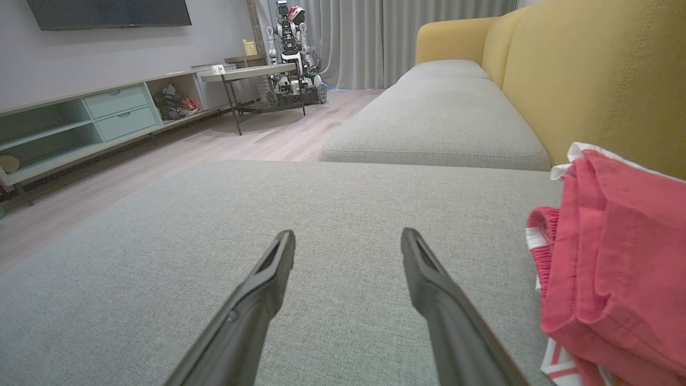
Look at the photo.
Question: Taking depth into account, what's the distance between the surface at (529,201) and the surface at (79,190) in feet? Return JSON.
Answer: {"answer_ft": 7.0}

Question: Between the surface at (109,337) and the surface at (240,25), what's the distance in feet? Return JSON.
Answer: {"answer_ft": 11.6}

Question: which is deeper the surface at (79,190) or the surface at (391,78)
Return JSON.
Answer: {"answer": "surface at (391,78)"}

Question: Could you estimate how far the surface at (383,55) is from the camera in feet? Return JSON.
Answer: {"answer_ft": 10.4}

Question: Is the distance from the camera to the surface at (240,25) greater than the distance to the surface at (529,201)? Return JSON.
Answer: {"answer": true}

Question: Do you think the surface at (471,58) or the surface at (109,337) is closer to the camera? Return JSON.
Answer: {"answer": "surface at (109,337)"}

